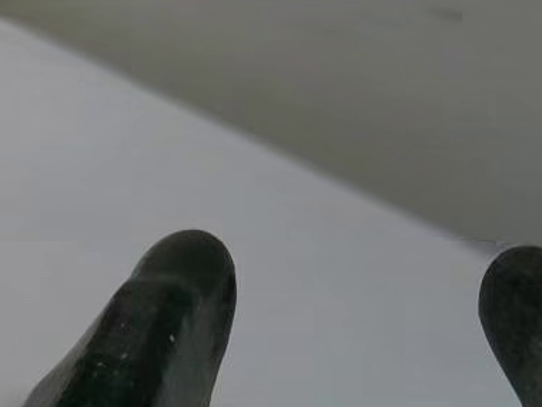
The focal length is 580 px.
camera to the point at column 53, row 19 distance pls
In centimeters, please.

I'd say 89.3 cm.

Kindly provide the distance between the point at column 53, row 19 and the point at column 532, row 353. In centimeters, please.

Around 93.2 cm, point to point.

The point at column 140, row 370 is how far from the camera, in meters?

Roughly 0.063 m.

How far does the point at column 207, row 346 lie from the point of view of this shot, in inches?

The point at column 207, row 346 sits about 3.2 in away.

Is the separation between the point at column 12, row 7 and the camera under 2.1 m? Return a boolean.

True

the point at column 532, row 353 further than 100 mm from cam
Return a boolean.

False

